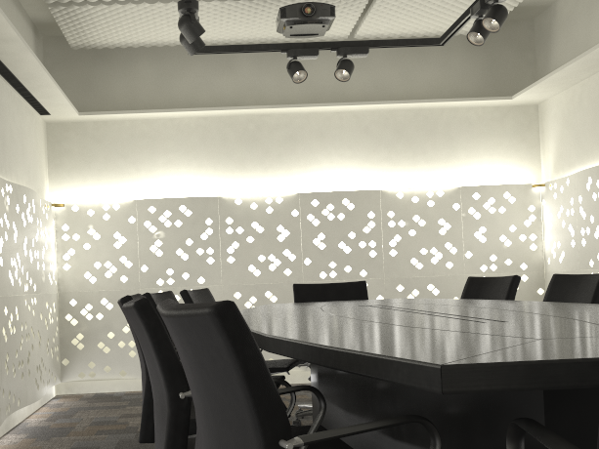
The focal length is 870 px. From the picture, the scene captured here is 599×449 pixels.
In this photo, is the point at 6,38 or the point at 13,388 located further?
the point at 13,388

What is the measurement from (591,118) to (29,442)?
4.06 m

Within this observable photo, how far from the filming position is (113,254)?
620 centimetres

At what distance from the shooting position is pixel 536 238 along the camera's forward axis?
21.5ft

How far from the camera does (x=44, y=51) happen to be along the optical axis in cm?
639

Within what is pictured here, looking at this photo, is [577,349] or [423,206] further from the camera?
[423,206]

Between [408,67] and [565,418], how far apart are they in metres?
5.39

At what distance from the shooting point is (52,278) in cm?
587

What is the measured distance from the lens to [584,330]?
1.76 metres

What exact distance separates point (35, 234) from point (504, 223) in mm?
3371

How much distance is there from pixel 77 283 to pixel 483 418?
487 centimetres

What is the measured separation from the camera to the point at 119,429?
4.61m

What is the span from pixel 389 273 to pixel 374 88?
1.41 meters

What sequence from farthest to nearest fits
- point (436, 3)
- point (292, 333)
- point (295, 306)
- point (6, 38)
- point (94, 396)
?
1. point (94, 396)
2. point (436, 3)
3. point (6, 38)
4. point (295, 306)
5. point (292, 333)

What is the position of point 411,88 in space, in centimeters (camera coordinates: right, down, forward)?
(84, -102, 667)

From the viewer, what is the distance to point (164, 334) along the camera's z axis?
187 cm

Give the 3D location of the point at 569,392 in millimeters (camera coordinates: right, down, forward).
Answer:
(463, 291, 1521)

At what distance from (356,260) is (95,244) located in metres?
1.91

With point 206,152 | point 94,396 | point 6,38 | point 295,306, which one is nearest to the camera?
point 295,306

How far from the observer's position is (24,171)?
216 inches

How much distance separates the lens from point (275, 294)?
6.30 meters

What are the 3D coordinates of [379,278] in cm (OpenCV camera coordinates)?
(58, 40, 641)

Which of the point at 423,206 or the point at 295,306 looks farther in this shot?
the point at 423,206
